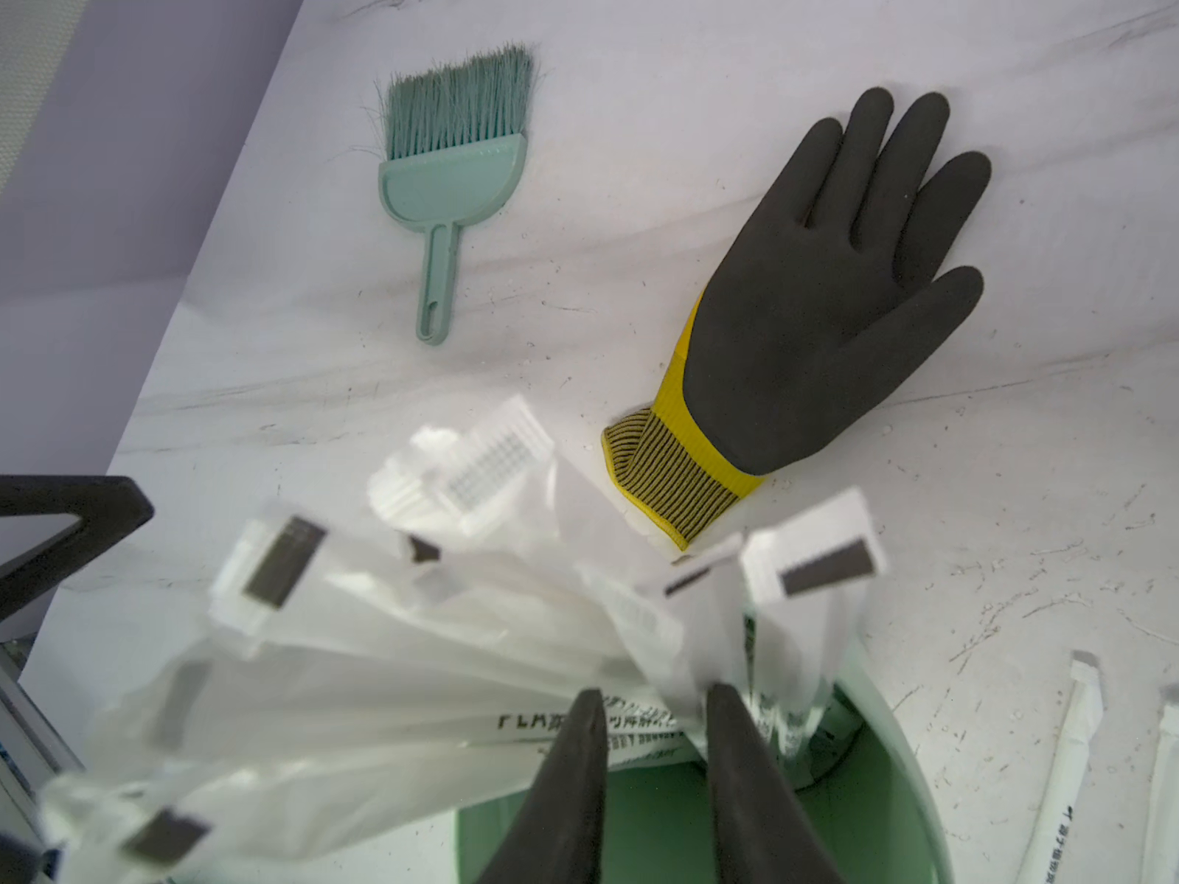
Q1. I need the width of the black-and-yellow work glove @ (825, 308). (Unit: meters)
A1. Maybe 0.11 meters.

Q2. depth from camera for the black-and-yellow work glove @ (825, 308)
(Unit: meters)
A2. The depth is 0.24 meters.

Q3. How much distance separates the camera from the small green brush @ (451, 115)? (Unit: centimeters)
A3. Around 35 centimeters.

